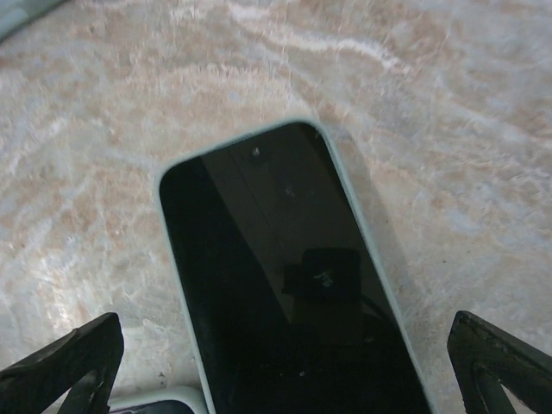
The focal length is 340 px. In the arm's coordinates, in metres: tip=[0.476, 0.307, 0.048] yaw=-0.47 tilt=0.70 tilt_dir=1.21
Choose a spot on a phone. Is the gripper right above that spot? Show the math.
Phone: at (296, 329)
Spot straight below the gripper: (292, 322)
Gap right in the image ≈ 0.001 m
Gap up in the image ≈ -0.003 m
Image right, in the arm's axes = (cos(yaw), sin(yaw)) = (cos(-0.47), sin(-0.47)) = (0.892, -0.453)
Image up, in the arm's axes = (-sin(yaw), cos(yaw)) = (0.453, 0.892)
Move = gap right × image right + gap up × image up = 0.001 × (0.892, -0.453) + (-0.003) × (0.453, 0.892) = (0.000, -0.003) m
New position = tip + move = (0.476, 0.307) + (0.000, -0.003) = (0.476, 0.304) m
Length of the move = √(0.000² + (-0.003)²) = 0.003 m
Lined up (within 0.02 m)? 0.003 < 0.02, so yes
